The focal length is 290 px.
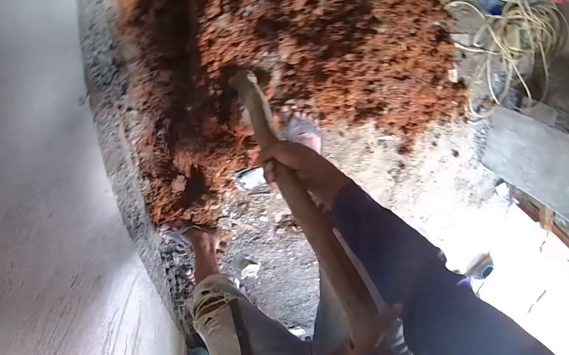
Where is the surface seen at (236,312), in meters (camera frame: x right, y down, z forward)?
(-0.107, 0.306, 0.599)

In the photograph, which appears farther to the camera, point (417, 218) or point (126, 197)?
point (417, 218)

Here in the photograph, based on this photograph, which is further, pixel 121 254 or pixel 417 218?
pixel 417 218

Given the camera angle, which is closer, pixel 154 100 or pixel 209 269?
pixel 209 269

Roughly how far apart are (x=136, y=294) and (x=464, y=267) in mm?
1909

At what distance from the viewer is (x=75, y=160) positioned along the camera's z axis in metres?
0.568

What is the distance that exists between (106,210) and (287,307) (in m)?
1.072

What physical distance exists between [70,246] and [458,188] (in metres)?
1.528

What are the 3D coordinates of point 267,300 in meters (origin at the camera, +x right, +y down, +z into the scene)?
(-0.086, 0.629, 1.388)

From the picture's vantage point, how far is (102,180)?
0.704 meters

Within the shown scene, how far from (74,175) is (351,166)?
902 mm

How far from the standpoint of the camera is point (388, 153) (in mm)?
1083

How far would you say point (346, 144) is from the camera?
1.015 metres

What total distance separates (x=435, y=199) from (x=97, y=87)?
56.74 inches

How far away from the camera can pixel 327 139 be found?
0.986 m

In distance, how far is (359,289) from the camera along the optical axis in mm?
284

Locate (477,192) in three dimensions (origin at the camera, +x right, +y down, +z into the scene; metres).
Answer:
(1.020, 0.082, 1.284)

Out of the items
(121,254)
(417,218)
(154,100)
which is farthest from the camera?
(417,218)

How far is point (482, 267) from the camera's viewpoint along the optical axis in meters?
1.575

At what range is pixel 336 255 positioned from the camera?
319 millimetres

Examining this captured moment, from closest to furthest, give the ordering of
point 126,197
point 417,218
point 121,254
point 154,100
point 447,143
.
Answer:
point 121,254
point 126,197
point 154,100
point 447,143
point 417,218

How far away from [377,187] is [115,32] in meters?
1.142

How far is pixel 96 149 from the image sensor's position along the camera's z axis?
0.679 metres
